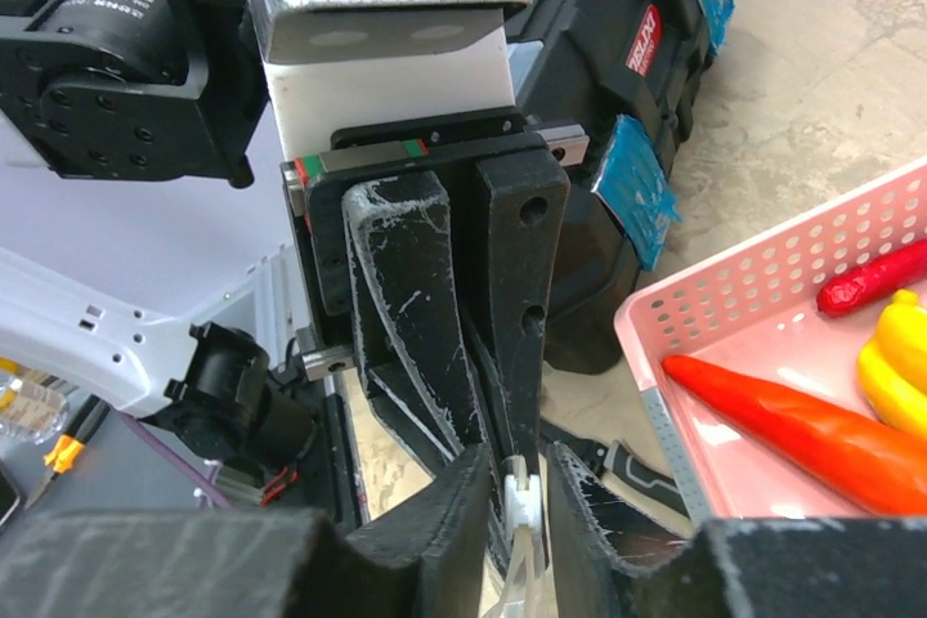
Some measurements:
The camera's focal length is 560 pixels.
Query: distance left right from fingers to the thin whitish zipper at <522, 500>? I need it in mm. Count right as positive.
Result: +2
